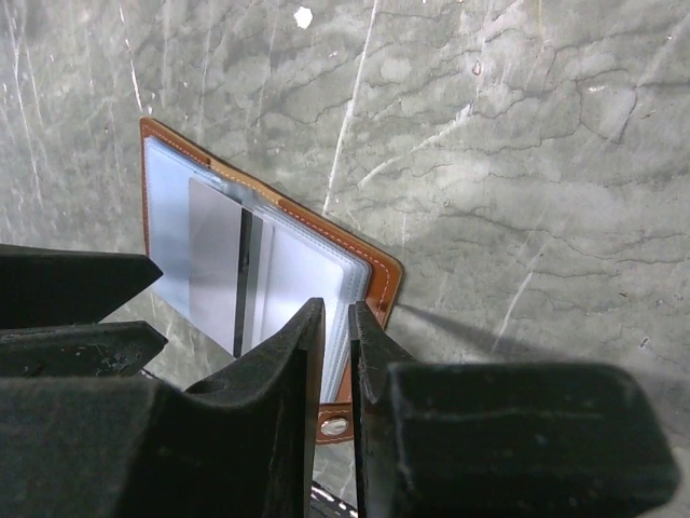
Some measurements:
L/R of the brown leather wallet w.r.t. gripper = right
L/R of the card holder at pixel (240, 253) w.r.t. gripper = left
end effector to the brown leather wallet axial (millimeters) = 5
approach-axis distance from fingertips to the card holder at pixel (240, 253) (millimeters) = 37
